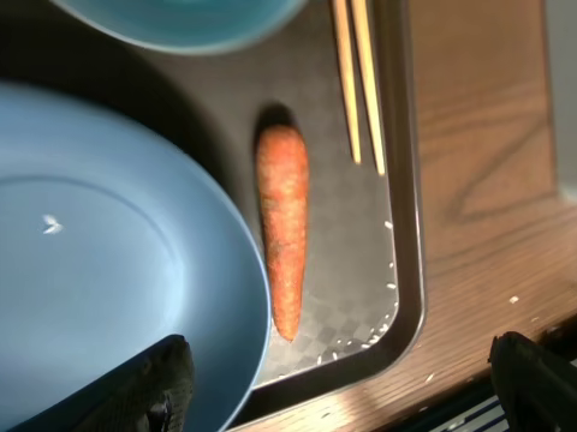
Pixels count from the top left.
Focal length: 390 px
1. To grasp the carrot located at (x=283, y=228), what opening width is needed? Tell me briefly.
About 0.03 meters, judging by the image.
2. which one is more distant the plate located at (x=72, y=264) or the tabletop located at (x=480, y=143)
Answer in a sentence.
The tabletop is more distant.
3. Looking at this photo, what's the depth of the chopsticks located at (x=368, y=75)? Answer in a sentence.
I'd estimate 0.22 meters.
4. Check which of the carrot located at (x=283, y=228) and the serving tray located at (x=355, y=288) is farther from the camera. Answer in a sentence.
The serving tray is farther.
